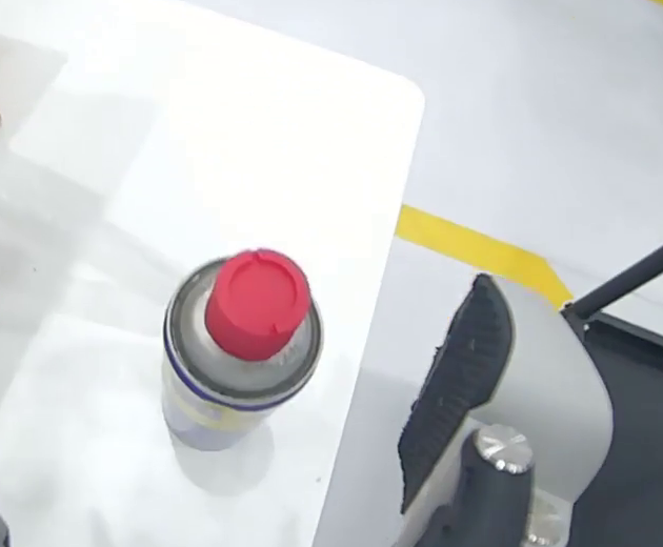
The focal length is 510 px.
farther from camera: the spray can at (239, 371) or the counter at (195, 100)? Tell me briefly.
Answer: Looks like the counter.
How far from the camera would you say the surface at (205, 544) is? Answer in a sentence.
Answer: The surface at (205, 544) sits about 11.5 inches away.
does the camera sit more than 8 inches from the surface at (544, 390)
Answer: no
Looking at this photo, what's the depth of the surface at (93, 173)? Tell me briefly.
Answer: Estimated at 14.8 inches.
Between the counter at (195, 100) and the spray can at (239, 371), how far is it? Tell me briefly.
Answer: About 12.9 inches, straight-line.
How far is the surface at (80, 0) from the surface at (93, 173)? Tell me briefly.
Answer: approx 8.3 inches
